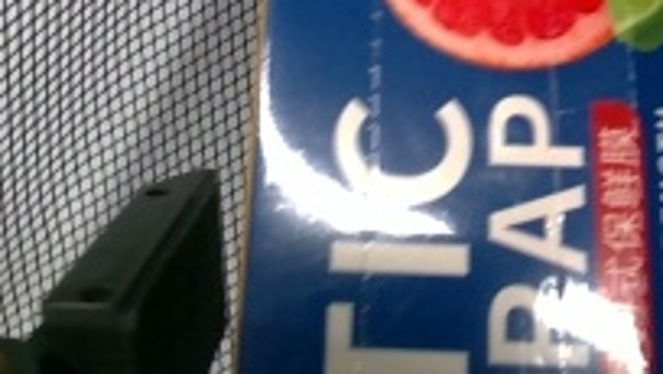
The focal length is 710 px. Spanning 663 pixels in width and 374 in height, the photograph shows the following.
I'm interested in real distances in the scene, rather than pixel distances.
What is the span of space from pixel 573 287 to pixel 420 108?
0.026 metres

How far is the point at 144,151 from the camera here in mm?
203

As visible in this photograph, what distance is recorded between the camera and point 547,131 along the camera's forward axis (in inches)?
3.03

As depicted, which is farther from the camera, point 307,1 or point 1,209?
point 1,209

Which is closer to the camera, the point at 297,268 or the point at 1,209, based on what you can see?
the point at 297,268

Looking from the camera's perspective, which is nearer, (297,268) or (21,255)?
(297,268)

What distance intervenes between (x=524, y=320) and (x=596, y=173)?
18 millimetres

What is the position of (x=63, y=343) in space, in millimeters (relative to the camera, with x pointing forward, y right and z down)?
(75, -28, 16)

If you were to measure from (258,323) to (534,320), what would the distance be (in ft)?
0.096

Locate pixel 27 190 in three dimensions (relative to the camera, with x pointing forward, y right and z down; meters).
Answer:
(0.212, -0.088, 0.001)

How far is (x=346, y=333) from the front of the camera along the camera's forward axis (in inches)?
2.96

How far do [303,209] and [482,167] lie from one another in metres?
0.020

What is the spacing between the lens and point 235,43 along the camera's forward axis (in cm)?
19.6

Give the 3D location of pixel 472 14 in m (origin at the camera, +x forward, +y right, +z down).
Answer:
(0.080, 0.016, -0.020)

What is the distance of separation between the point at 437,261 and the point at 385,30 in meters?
0.027

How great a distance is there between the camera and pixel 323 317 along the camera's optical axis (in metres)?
0.075

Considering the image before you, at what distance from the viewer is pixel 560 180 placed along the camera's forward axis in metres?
0.076

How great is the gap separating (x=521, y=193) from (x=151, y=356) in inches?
1.75

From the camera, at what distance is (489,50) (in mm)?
79

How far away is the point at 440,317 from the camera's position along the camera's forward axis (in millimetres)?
75

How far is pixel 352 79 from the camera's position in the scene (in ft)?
0.260
